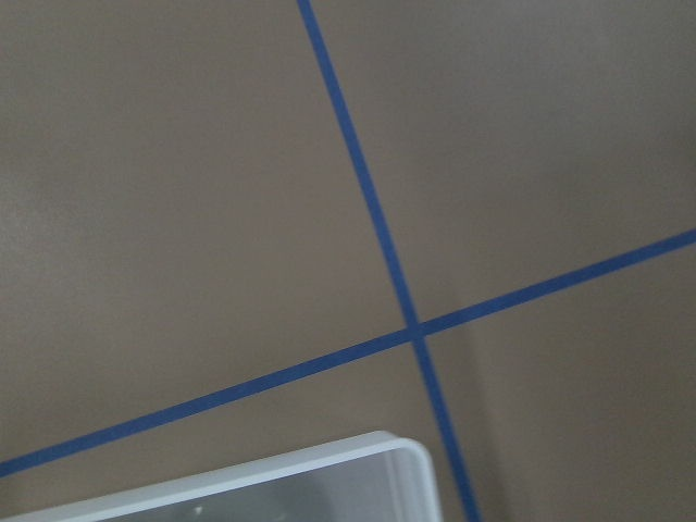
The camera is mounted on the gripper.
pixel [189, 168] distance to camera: 39 centimetres.
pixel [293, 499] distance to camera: 35 centimetres.
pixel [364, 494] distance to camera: 35 centimetres.
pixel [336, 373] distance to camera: 36 centimetres.
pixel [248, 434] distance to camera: 36 centimetres.
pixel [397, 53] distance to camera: 41 centimetres.
